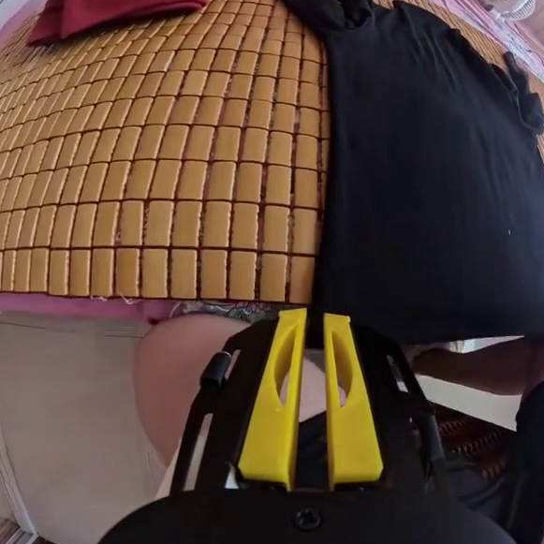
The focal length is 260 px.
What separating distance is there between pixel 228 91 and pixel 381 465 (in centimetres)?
32.0

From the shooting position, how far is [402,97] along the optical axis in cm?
27.4

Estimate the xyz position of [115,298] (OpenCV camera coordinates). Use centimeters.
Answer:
(-13.5, 1.8, 20.8)

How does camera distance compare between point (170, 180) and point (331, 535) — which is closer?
point (331, 535)

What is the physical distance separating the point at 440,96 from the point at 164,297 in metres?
0.435

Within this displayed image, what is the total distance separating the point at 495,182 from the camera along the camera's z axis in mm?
268

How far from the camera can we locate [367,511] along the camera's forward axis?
3.7 cm

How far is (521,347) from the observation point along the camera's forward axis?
1.227 ft

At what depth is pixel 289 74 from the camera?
0.846 feet

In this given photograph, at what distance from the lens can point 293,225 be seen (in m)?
0.223

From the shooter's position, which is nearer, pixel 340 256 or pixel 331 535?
pixel 331 535

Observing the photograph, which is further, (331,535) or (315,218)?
(315,218)

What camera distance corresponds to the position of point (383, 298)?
227mm

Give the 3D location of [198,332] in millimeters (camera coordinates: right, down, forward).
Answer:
(-65, 51, 223)

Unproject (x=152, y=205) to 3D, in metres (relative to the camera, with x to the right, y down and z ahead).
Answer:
(-0.103, -0.058, 0.215)

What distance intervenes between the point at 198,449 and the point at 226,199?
0.638 ft

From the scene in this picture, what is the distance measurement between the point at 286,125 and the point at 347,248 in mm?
137

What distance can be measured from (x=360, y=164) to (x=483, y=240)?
0.173m

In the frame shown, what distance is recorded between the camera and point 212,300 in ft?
0.710

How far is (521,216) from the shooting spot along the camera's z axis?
267 millimetres

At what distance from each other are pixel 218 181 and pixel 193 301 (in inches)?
4.10
